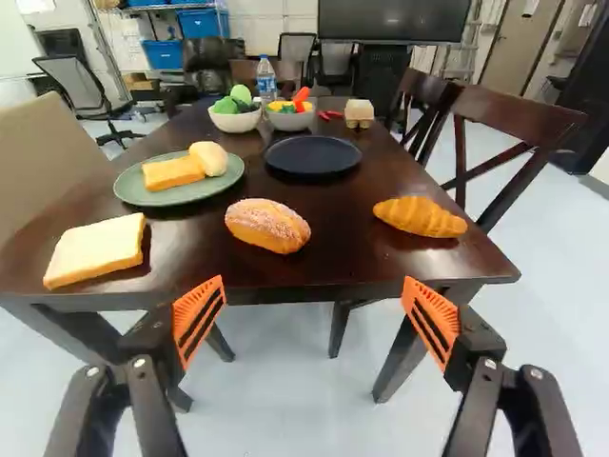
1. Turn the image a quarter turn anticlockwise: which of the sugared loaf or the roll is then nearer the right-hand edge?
the sugared loaf
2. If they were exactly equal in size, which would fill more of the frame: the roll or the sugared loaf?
the sugared loaf
